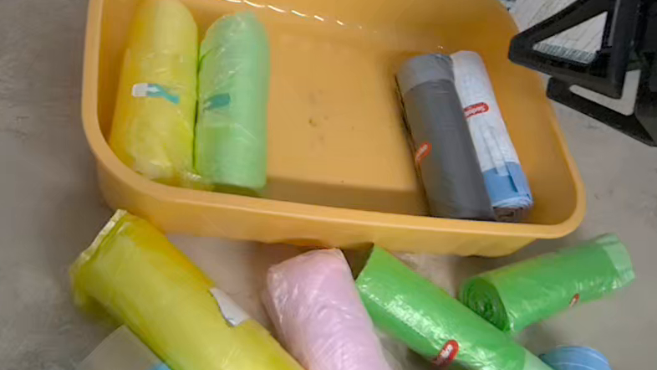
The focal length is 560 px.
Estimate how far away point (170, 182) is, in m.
0.32
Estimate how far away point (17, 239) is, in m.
0.32
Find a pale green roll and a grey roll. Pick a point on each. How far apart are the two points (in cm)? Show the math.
Pale green roll: pixel (235, 51), depth ≈ 37.7 cm
Grey roll: pixel (435, 121), depth ≈ 44.1 cm
Difference in the image plane ≈ 15.5 cm
Depth difference = 44.1 - 37.7 = 6.4 cm
Straight-line distance = √(difference in the image plane² + depth difference²) = √(15.5² + 6.4²) = 16.8 cm
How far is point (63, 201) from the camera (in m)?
0.34
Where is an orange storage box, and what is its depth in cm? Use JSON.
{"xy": [352, 9], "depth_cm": 49.7}
